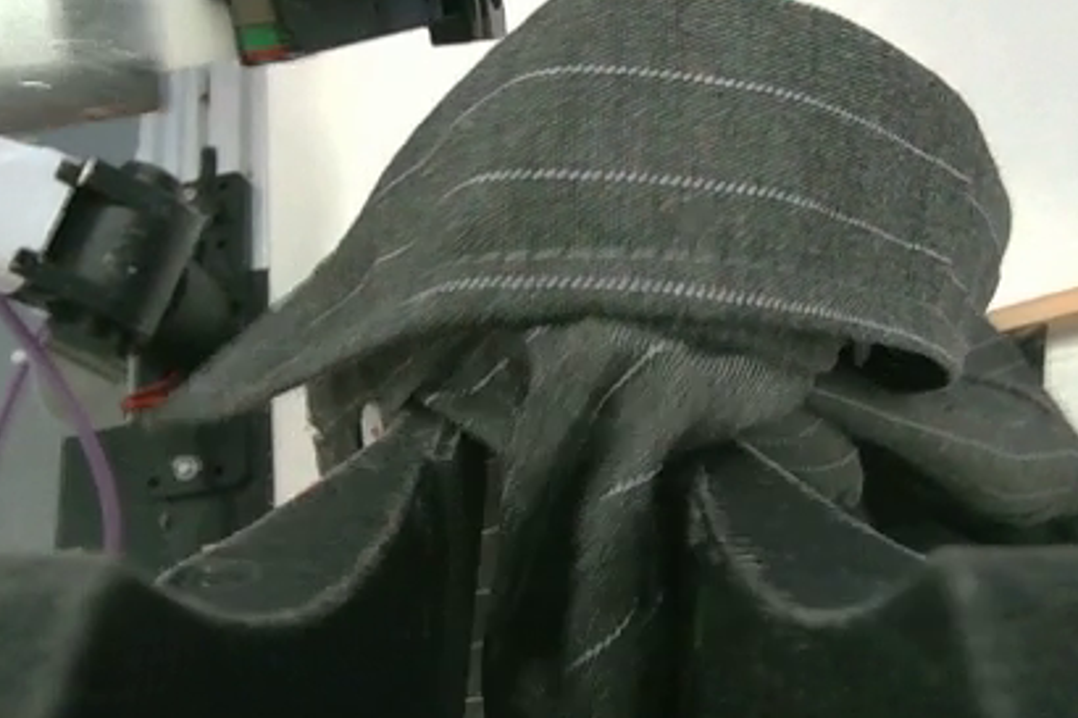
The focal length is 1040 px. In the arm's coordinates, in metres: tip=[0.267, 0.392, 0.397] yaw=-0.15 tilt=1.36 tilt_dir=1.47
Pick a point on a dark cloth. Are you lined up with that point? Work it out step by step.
Dark cloth: at (695, 222)
Where the gripper would land if lowered vertically: (556, 373)
Offset right in the picture ≈ 0.024 m
Offset up in the picture ≈ -0.001 m
Picture right, in the arm's axes = (cos(yaw), sin(yaw)) = (cos(-0.15), sin(-0.15)) = (0.989, -0.149)
Picture up, in the arm's axes = (-sin(yaw), cos(yaw)) = (0.149, 0.989)
Move = offset right * picture right + offset up * picture up = 0.024 * (0.989, -0.149) + (-0.001) * (0.149, 0.989) = (0.024, -0.005) m
Target = tip + move = (0.267, 0.392) + (0.024, -0.005) = (0.291, 0.387) m
Distance to move = sqrt(0.024^2 + (-0.005)^2) = 0.025 m
Lined up (within 0.02 m)? 0.025 >= 0.02, so no
